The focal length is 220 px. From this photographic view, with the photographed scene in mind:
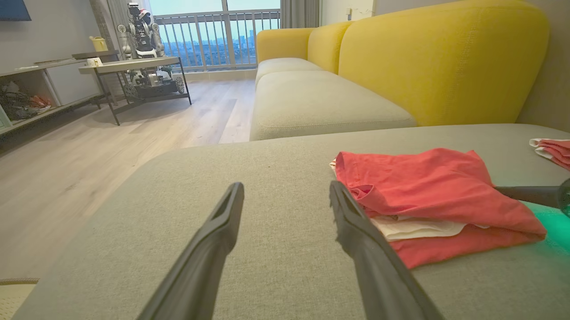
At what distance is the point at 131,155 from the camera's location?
1.298 metres

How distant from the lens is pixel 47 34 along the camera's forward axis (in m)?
1.971

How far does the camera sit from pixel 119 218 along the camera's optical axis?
30.2 cm

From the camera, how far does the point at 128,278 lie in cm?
21.8

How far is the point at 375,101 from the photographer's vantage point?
81.3 centimetres

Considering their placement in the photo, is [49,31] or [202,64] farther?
[202,64]

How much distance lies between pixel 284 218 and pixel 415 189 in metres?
0.164

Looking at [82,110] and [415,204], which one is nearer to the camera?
[415,204]

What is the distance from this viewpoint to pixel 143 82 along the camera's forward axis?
2468 millimetres

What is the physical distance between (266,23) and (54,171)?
3.179 meters

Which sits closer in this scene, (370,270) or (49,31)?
(370,270)

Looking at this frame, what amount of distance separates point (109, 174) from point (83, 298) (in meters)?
1.178

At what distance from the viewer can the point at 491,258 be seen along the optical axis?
0.213m

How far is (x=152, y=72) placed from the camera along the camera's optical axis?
8.277 feet

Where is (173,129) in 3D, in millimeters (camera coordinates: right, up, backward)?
(-830, 177, -1623)

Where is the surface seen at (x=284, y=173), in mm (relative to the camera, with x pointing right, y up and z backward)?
(1, -34, -356)

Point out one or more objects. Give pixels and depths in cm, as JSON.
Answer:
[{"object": "garment", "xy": [427, 191], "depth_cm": 25.5}]

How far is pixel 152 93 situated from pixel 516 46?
2.792 metres
